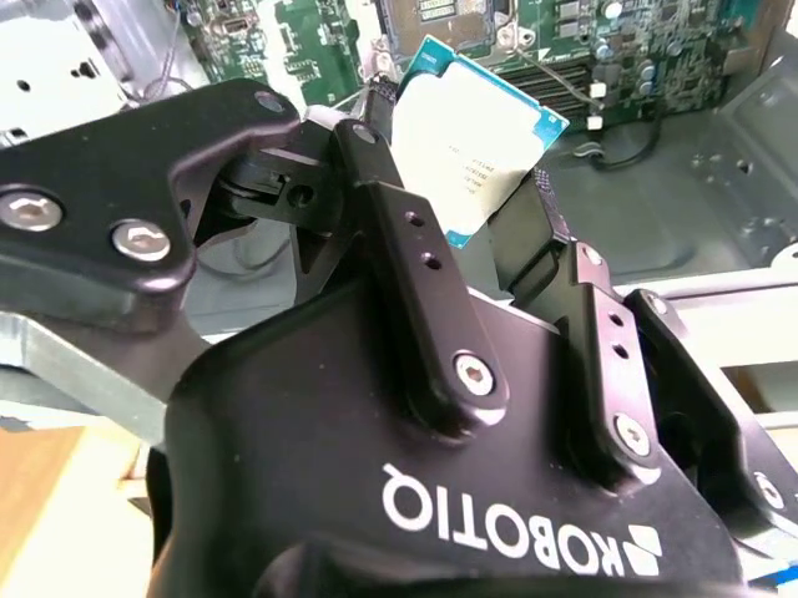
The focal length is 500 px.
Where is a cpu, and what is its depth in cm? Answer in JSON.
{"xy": [480, 125], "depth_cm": 12.8}
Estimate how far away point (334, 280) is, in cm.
9.0
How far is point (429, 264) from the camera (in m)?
0.08
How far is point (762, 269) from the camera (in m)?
0.20
